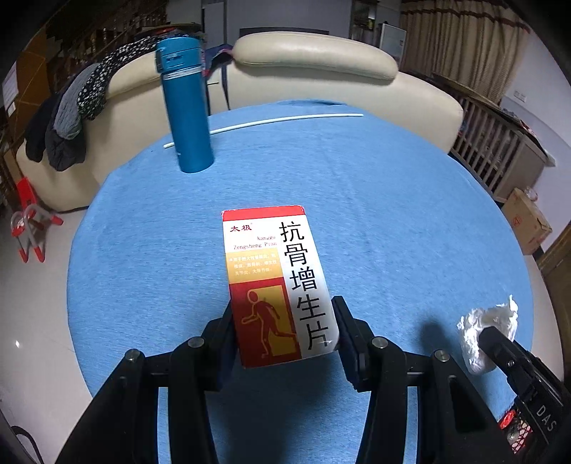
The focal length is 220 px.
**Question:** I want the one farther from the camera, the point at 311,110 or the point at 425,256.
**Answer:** The point at 311,110

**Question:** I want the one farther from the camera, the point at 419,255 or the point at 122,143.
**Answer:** The point at 122,143

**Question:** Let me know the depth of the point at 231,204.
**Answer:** About 0.278 m

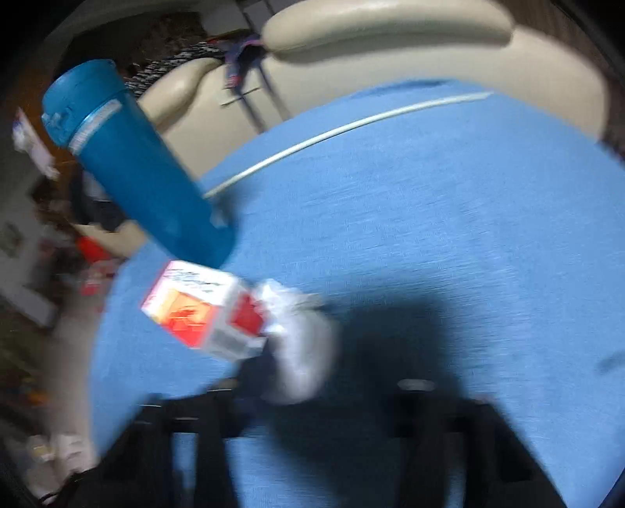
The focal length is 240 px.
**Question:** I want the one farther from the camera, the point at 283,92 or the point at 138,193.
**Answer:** The point at 283,92

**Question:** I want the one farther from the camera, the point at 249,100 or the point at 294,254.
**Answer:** The point at 249,100

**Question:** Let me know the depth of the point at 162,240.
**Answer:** About 0.157 m

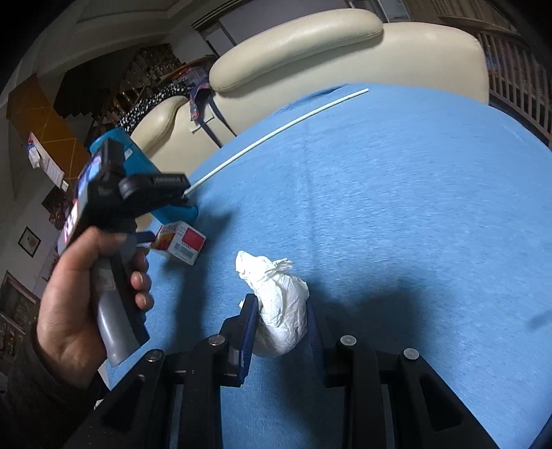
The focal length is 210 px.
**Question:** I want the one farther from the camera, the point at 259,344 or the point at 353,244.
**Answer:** The point at 353,244

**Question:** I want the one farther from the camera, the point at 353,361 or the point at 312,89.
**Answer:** The point at 312,89

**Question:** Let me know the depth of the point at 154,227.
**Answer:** About 0.444 m

